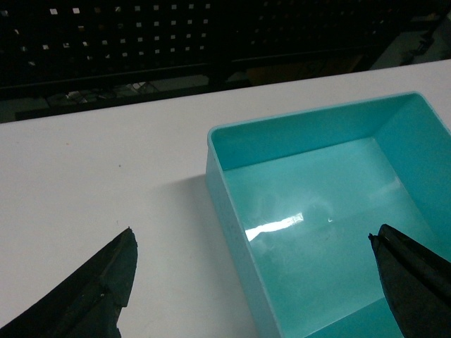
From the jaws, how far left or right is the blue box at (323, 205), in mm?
That's 120 mm right.
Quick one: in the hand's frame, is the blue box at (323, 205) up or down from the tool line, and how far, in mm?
Move the gripper 166 mm down.
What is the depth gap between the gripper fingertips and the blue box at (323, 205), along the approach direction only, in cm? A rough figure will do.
24 cm in the pointing direction.
